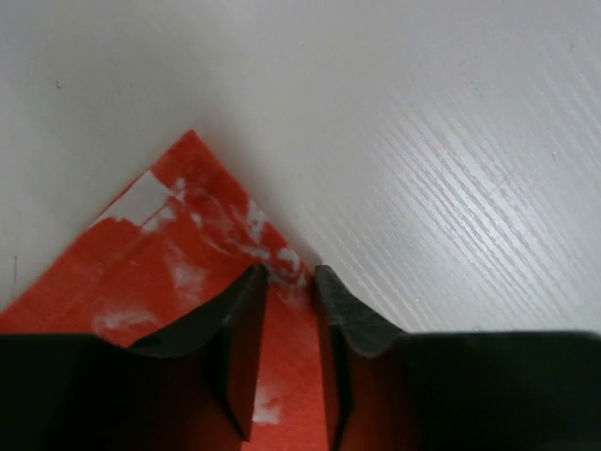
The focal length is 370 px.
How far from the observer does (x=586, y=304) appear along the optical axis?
0.15 meters

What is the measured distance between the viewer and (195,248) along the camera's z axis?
0.14 meters

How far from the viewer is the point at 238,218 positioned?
0.455 feet

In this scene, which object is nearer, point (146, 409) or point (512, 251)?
point (146, 409)

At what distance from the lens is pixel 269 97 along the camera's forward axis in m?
0.14

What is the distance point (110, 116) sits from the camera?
0.14m

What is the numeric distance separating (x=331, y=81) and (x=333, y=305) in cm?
8.2

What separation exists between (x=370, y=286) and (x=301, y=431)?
7.4cm

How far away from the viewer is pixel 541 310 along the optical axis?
15.2 centimetres

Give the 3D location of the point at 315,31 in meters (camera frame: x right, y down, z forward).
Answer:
(0.004, -0.071, 0.130)

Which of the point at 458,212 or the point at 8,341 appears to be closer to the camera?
the point at 8,341

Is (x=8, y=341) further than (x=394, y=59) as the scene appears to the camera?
No

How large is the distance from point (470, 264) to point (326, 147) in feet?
0.24

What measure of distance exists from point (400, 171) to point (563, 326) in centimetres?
9.7

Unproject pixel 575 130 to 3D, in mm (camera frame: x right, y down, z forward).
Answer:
(101, -37, 135)

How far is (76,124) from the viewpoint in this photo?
13.9 cm

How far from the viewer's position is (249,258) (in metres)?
0.14

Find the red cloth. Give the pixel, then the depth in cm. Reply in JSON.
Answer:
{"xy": [161, 264], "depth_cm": 14.4}
